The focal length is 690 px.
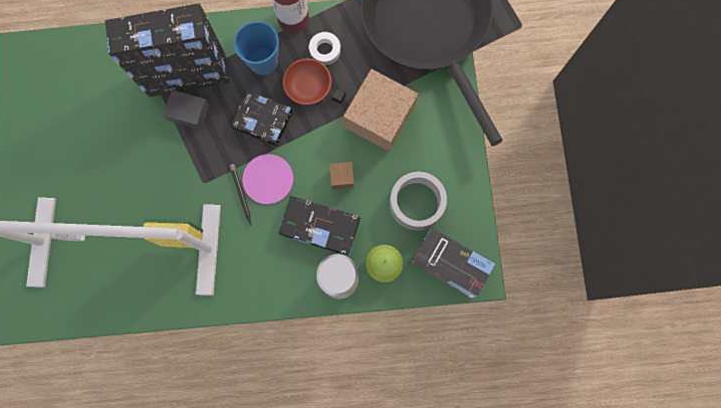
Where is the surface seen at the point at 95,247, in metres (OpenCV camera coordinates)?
(-0.476, 0.078, 1.215)

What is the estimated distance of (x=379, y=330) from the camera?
1.808 m

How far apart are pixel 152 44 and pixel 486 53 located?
3.700ft

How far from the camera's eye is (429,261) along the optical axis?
3.747 feet

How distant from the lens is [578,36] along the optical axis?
1.950 m

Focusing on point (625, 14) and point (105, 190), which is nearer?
point (105, 190)

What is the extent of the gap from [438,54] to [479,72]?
2.276 ft

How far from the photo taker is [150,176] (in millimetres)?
1238

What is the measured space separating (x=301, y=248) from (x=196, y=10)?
43.8 centimetres

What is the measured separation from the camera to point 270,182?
1.230 meters

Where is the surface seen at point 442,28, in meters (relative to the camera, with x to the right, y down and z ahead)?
(0.153, -0.328, 1.281)

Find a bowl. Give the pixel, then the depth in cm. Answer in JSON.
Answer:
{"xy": [307, 81], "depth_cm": 126.3}

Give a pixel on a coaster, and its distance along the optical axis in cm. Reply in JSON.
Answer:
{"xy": [268, 179], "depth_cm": 123.1}

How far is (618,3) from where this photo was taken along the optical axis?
143.5 centimetres

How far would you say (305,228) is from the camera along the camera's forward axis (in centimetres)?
118.8

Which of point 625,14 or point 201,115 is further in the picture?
point 625,14

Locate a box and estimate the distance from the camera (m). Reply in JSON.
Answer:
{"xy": [262, 118], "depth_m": 1.226}

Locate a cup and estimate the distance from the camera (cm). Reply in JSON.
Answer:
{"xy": [258, 47], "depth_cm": 127.0}

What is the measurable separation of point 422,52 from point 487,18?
130 millimetres

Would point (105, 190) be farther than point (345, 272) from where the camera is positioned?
Yes

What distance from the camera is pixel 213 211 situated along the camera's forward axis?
1214mm
